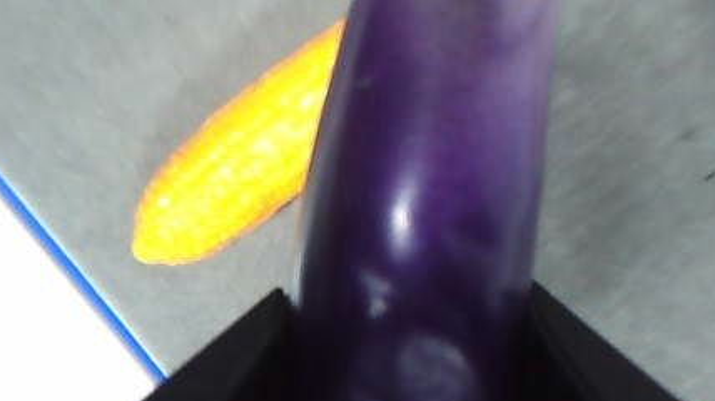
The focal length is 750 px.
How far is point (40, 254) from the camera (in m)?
0.302
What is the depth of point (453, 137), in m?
0.093
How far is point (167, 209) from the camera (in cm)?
28.2
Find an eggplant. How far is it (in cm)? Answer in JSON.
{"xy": [440, 231], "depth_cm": 9.2}
